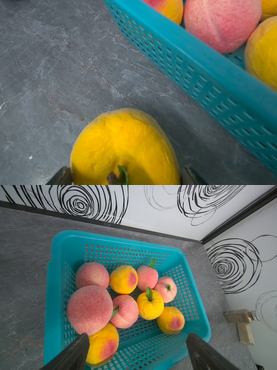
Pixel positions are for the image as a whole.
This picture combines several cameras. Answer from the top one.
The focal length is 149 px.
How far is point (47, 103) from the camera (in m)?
0.19
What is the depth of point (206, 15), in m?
0.15
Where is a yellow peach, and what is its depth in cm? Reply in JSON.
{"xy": [123, 141], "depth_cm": 9.2}
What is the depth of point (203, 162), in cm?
14.0
